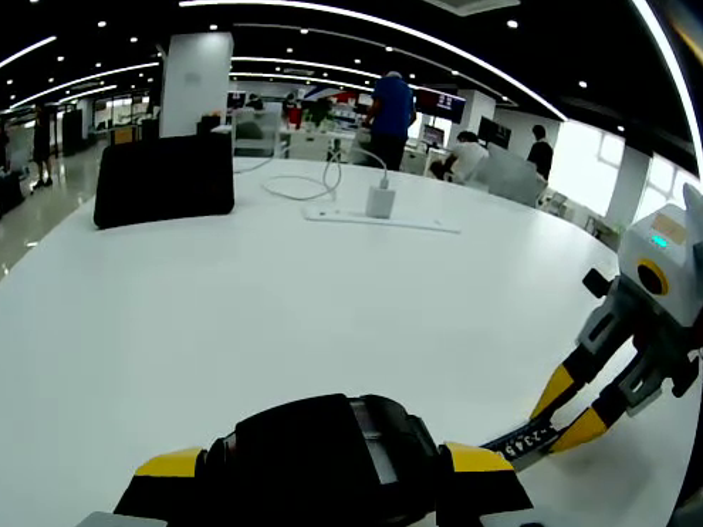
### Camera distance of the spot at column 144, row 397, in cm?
About 14.2 cm.

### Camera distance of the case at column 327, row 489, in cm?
About 5.5 cm.

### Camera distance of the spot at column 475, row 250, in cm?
About 48.3 cm.

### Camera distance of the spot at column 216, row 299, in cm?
About 24.5 cm.

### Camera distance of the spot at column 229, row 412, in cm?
About 15.1 cm.

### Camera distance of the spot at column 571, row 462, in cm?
About 14.3 cm.

